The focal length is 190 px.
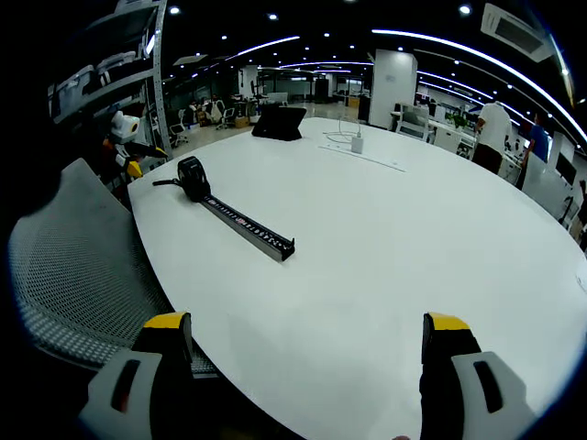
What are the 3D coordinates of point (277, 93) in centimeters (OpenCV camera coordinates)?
(-71.1, -387.0, 477.7)

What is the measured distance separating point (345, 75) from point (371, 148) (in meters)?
6.445

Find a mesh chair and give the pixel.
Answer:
(73, 284)

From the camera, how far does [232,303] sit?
0.201 m

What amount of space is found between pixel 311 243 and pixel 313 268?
0.044 metres

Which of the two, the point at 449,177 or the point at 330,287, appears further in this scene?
the point at 449,177

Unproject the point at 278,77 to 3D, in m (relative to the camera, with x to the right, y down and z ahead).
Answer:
(-0.764, -4.866, 5.036)

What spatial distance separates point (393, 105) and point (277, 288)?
6.061 meters

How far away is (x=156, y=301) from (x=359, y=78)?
6997 mm

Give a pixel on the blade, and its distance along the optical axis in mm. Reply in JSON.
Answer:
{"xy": [249, 226], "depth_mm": 282}

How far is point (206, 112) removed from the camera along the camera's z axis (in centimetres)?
428.5

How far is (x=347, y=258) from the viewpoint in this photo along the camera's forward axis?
256mm

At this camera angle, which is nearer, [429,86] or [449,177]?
[449,177]

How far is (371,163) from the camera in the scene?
522 mm

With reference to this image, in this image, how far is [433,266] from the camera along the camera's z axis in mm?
237

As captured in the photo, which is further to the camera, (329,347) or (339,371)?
(329,347)

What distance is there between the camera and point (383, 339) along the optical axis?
16.6 centimetres

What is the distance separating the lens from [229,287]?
8.58 inches

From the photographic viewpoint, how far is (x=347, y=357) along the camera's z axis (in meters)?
0.155
